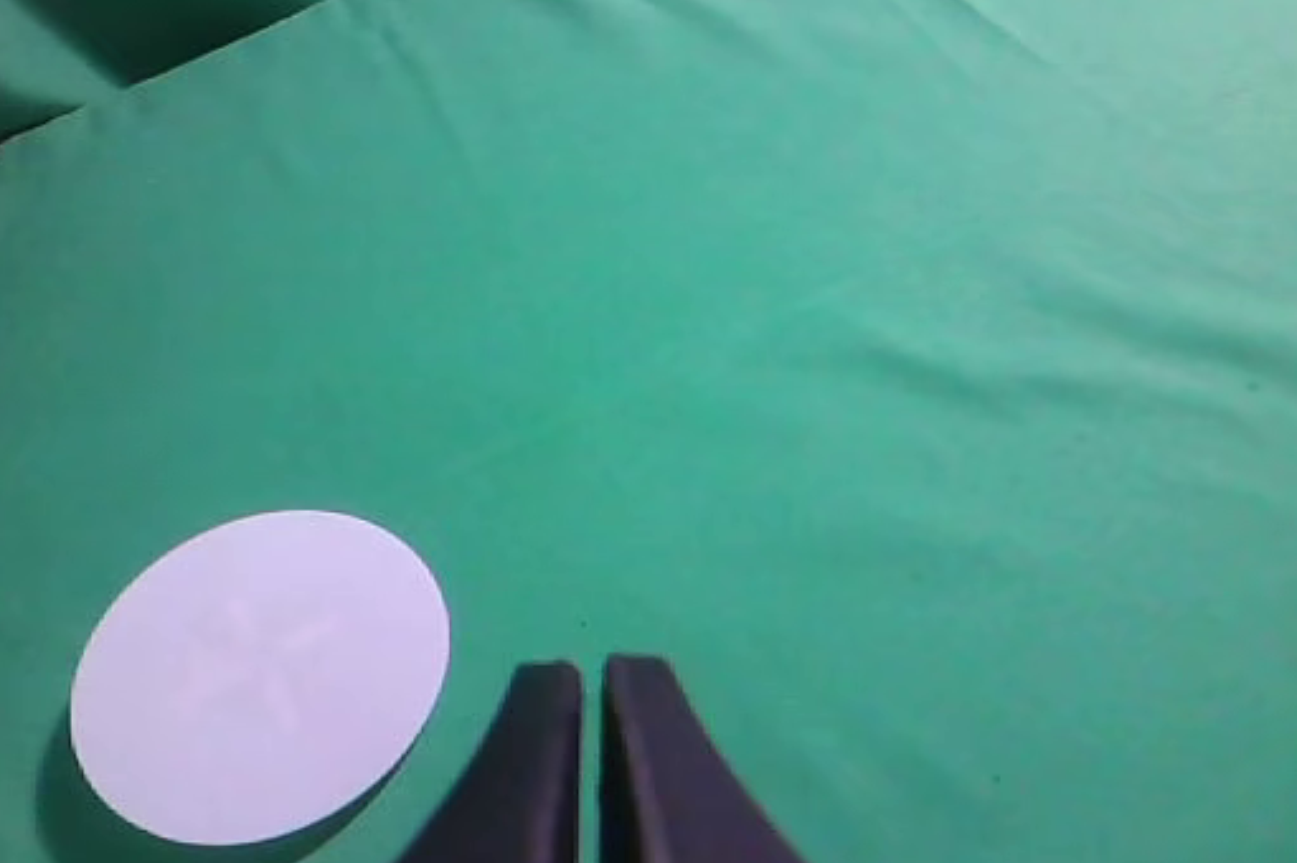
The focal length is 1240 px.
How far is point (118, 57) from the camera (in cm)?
69.5
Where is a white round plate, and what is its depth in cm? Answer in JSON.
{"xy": [262, 673], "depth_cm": 39.1}
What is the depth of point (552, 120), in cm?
55.9
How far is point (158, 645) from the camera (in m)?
0.40
